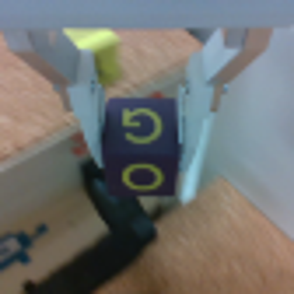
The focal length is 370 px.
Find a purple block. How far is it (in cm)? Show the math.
Pixel: (141, 148)
Endpoints: (103, 147), (176, 147)
Span in the image = 176 - 103 = 73 px
Physical span ≈ 3.3 cm
Distance from the camera = focal length · physical span / span in the image = 370 · 3.3 / 73 = 16.7 cm
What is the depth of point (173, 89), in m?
0.26
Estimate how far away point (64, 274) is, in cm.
26.0
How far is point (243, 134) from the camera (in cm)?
39.2
